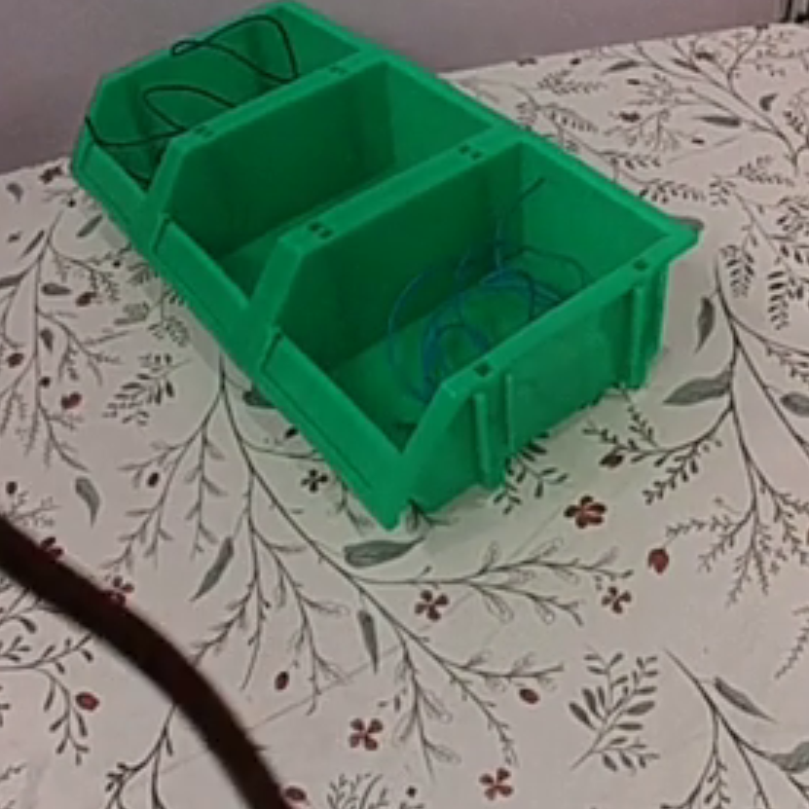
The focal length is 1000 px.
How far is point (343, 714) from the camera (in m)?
0.369
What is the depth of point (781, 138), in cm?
62.7
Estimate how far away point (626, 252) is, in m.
0.466
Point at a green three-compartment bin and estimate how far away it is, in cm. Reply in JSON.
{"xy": [424, 281], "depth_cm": 50.6}
